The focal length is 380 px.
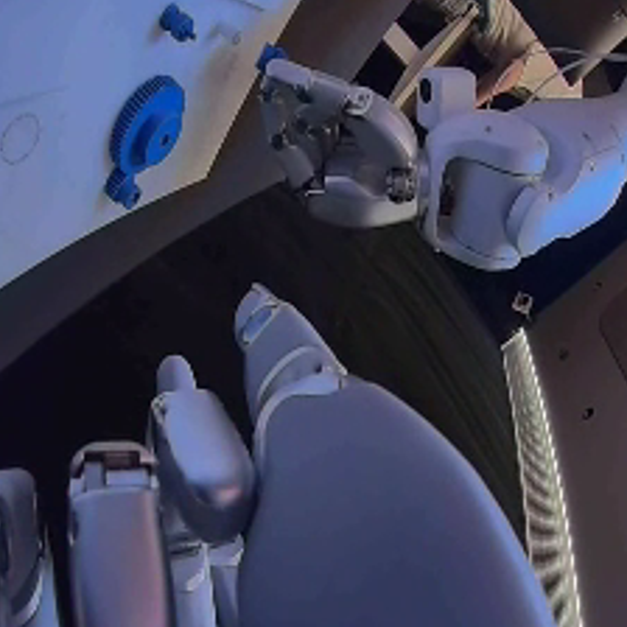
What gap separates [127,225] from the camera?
344 mm

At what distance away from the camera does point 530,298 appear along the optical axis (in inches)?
101.93

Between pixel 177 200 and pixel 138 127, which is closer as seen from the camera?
pixel 138 127

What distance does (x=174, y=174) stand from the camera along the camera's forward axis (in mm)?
346

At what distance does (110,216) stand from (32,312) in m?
0.093

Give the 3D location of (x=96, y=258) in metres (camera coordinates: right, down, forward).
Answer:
(-0.201, -0.051, 0.324)

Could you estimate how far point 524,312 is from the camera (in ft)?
8.507

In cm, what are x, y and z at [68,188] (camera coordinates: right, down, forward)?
(-15.3, -7.3, 21.2)

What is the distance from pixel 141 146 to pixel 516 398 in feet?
8.163

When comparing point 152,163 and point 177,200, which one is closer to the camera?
point 152,163

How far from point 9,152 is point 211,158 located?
0.866 feet

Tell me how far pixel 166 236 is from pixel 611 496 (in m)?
1.802

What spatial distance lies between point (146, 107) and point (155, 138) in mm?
20

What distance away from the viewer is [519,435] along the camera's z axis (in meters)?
1.987

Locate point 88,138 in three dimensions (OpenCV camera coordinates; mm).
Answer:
(-132, -93, 203)

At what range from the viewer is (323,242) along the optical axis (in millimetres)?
1463

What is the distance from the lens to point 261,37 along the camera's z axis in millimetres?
310

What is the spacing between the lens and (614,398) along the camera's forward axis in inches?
62.85

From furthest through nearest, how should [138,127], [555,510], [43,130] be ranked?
[555,510] > [138,127] > [43,130]

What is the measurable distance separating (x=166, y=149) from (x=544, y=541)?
181.4 cm

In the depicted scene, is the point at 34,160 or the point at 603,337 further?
the point at 603,337

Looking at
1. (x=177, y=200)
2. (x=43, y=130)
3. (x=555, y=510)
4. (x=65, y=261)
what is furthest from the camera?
(x=555, y=510)

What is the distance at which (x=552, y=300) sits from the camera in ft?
8.471
